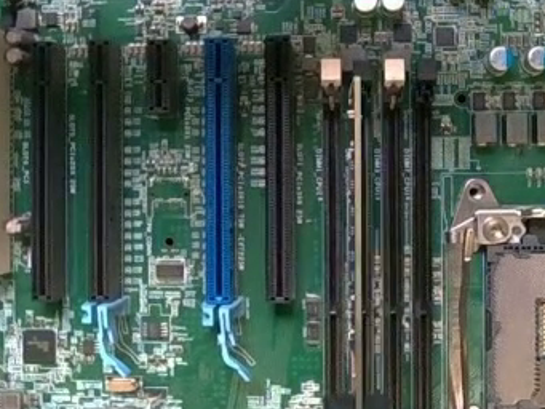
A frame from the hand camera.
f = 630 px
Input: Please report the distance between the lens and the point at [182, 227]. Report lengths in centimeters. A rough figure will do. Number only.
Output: 23
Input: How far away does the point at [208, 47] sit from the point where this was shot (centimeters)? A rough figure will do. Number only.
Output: 21
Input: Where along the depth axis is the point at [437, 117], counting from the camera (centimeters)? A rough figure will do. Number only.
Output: 21
